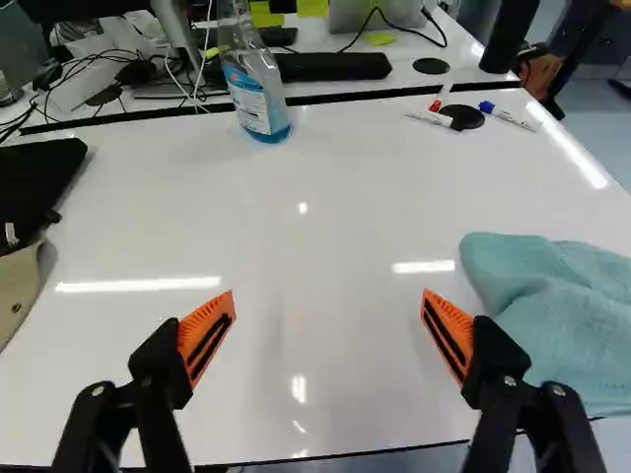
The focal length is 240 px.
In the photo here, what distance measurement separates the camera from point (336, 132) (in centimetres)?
46.3

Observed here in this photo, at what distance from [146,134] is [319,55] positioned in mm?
443

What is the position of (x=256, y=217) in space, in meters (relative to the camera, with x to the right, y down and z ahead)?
(-0.101, -0.043, 0.357)

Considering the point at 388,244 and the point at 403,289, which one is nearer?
the point at 403,289

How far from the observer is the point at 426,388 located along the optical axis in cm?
23.3

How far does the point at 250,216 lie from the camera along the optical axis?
1.178ft

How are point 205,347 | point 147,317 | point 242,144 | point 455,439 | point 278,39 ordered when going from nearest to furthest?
point 205,347, point 455,439, point 147,317, point 242,144, point 278,39

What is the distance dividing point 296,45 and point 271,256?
0.706 metres

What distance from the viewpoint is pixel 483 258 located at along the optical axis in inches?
10.92

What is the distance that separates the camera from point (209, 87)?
1.775 ft

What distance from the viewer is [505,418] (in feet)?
0.293

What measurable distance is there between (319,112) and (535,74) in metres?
2.088

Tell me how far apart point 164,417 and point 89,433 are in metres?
0.026

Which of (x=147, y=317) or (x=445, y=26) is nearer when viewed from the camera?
(x=147, y=317)

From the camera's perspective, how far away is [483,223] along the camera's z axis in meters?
0.335

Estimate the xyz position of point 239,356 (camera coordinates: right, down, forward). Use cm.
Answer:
(-9.2, 12.0, 25.6)

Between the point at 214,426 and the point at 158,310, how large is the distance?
0.489ft

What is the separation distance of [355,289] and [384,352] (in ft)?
0.250

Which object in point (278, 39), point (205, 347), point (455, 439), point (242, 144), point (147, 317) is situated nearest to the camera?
point (205, 347)

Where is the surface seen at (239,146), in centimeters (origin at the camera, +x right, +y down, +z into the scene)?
(-16.2, -19.1, 45.1)

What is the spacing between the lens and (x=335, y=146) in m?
0.440

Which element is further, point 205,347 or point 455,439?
point 455,439

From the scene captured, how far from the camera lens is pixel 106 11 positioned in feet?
1.299
